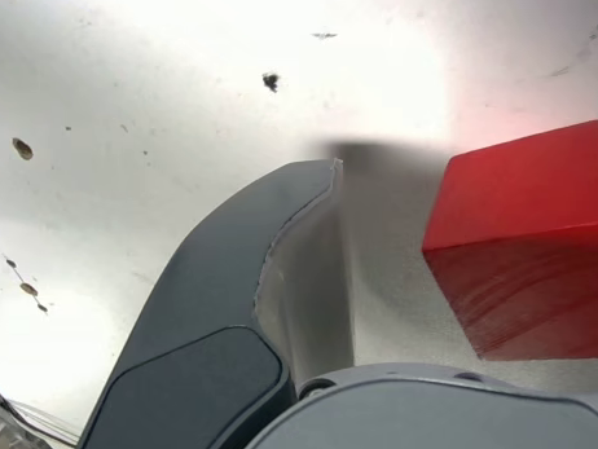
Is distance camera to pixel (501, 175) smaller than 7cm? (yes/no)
no

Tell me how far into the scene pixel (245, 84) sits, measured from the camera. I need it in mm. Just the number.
151

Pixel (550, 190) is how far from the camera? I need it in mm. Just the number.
102

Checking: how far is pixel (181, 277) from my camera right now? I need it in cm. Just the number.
8.9

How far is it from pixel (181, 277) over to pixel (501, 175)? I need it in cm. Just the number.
7.7

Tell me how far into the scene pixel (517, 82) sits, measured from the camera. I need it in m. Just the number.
0.118

